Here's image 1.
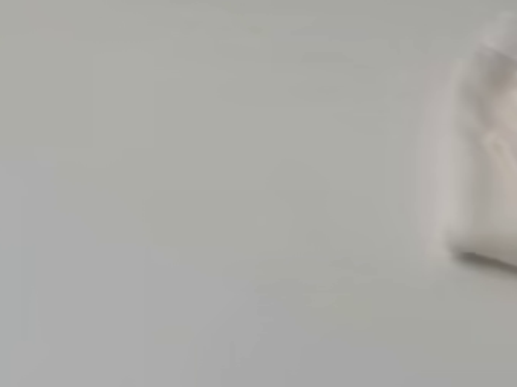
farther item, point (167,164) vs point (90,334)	point (167,164)
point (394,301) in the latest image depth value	45 centimetres
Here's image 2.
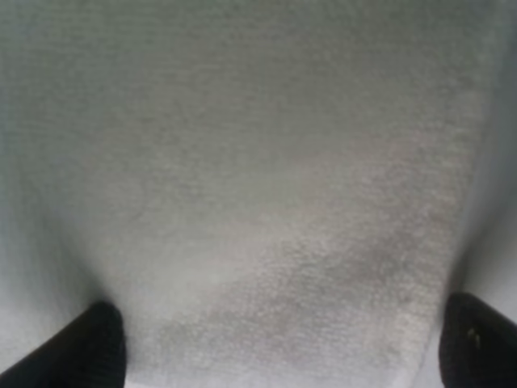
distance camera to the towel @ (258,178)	10 centimetres
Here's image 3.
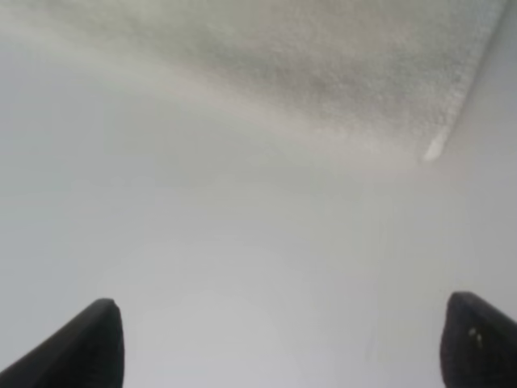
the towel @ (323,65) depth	21 centimetres
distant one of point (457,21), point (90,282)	point (90,282)
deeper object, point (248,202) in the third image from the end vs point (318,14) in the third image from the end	point (318,14) in the third image from the end
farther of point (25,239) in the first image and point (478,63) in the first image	point (478,63) in the first image
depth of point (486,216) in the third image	20 centimetres
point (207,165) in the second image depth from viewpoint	10 centimetres
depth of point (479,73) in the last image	20 centimetres
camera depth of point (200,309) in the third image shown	24 centimetres
